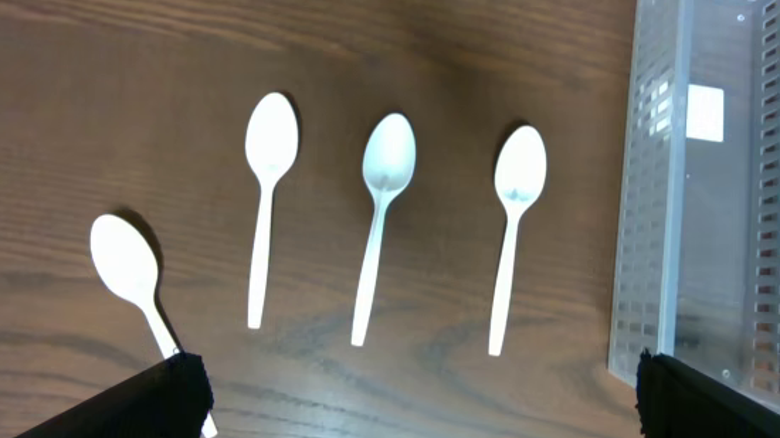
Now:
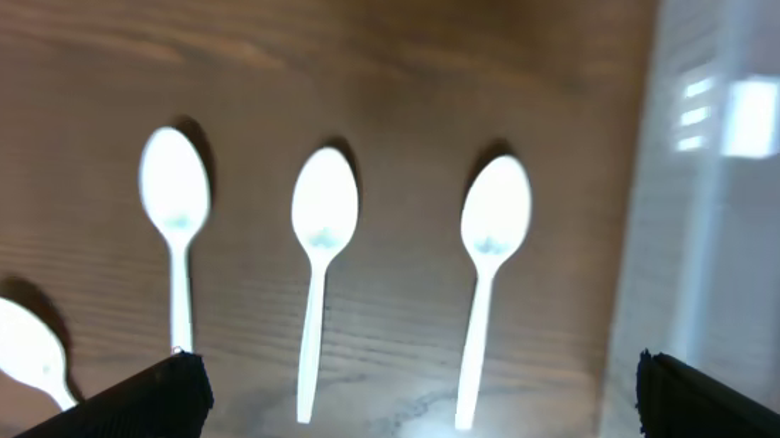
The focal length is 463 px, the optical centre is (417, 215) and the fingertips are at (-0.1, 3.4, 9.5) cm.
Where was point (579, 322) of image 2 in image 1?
[587, 263]
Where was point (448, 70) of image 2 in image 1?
[485, 68]
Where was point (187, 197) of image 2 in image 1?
[280, 147]
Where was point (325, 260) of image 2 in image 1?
[386, 202]
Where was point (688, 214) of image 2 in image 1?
[666, 180]
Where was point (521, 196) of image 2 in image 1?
[540, 157]
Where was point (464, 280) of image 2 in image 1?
[496, 224]
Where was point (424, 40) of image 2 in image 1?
[467, 47]
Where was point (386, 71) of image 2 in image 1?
[439, 68]
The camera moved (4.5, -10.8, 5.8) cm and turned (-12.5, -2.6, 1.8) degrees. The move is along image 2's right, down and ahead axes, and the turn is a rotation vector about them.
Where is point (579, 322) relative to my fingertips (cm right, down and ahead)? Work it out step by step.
Same point in image 1: (587, 263)
Lens distortion: small
Corrected for the turn = (587, 263) rotated by (12.5, 2.6, -1.8) degrees = (612, 156)
Shift in y = 156 − 322 = -166 px
Pixels from centre = 156 − 215 = -59 px
Depth = (focal length × move down − pixels from centre × move ahead) / shift = (463 × (-10.8) − (-59) × 5.8) / (-166) = (-5000.4 − (-342.2)) / (-166) = -4658.2 / (-166) = 28.1 cm
Right of the camera = (x − centre x) × depth / focal length = (579 − 417) × 28.1 / 463 = 9.8 cm
Down from the camera = (y − centre y) × depth / focal length = (322 − 215) × 28.1 / 463 = 6.5 cm
Offset = (right, down, depth) − fingertips = (9.8, 6.5, 28.1) − (-0.1, 3.4, 9.5) = (9.9, 3.1, 18.6) cm
If I closed now, would that point be between the fingertips? no
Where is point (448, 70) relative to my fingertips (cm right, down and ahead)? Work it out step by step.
Same point in image 1: (485, 68)
Lens distortion: small
Corrected for the turn = (485, 68) rotated by (12.5, 2.6, -1.8) degrees = (508, -58)
Shift in y = -58 − 70 = -128 px
Pixels from centre = -58 − 215 = -273 px
Depth = (focal length × move down − pixels from centre × move ahead) / shift = (463 × (-10.8) − (-273) × 5.8) / (-128) = (-5000.4 − (-1583.4)) / (-128) = -3417 / (-128) = 26.7 cm
Right of the camera = (x − centre x) × depth / focal length = (448 − 417) × 26.7 / 463 = 1.8 cm
Down from the camera = (y − centre y) × depth / focal length = (70 − 215) × 26.7 / 463 = -8.4 cm
Offset = (right, down, depth) − fingertips = (1.8, -8.4, 26.7) − (-0.1, 3.4, 9.5) = (1.9, -11.8, 17.2) cm
If I closed now, would that point be between the fingertips? no
